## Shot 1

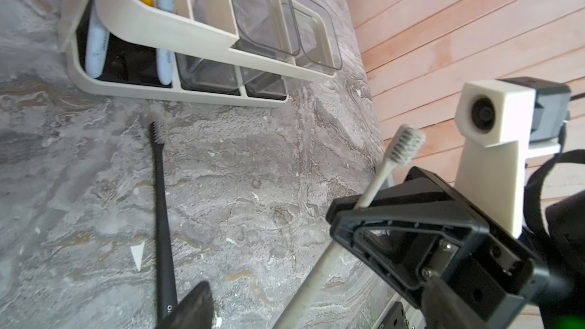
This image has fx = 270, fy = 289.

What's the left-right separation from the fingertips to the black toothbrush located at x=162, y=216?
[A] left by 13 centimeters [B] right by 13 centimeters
A
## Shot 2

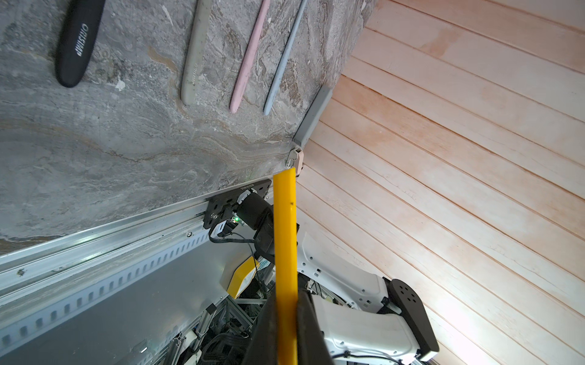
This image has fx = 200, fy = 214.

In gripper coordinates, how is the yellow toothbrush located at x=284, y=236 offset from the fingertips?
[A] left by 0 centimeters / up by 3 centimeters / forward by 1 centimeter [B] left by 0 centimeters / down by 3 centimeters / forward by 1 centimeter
A
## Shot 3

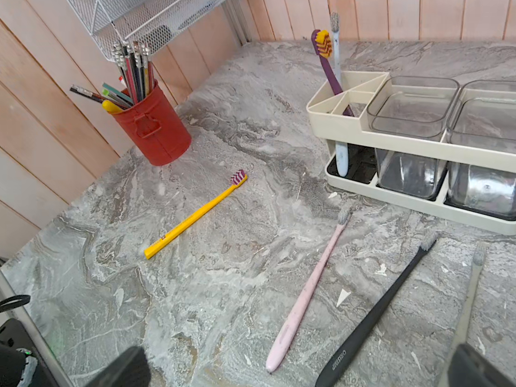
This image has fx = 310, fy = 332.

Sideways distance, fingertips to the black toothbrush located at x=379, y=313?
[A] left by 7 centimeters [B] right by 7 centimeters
B
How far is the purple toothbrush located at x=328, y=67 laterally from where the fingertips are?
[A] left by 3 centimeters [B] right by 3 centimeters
B
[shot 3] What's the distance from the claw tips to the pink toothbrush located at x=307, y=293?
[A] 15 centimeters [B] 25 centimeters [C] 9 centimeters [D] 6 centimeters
B
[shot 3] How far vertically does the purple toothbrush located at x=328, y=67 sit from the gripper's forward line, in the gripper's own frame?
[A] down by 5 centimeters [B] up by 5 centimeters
B
